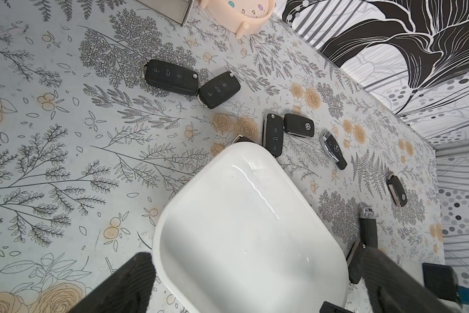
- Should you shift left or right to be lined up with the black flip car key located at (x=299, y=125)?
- Right
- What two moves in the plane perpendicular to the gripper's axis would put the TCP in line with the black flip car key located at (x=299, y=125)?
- Right 8 centimetres / down 7 centimetres
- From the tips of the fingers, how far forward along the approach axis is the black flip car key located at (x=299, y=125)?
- 28 centimetres
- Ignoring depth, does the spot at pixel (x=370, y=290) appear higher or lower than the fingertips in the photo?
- Lower
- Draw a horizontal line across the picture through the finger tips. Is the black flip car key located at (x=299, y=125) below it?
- No
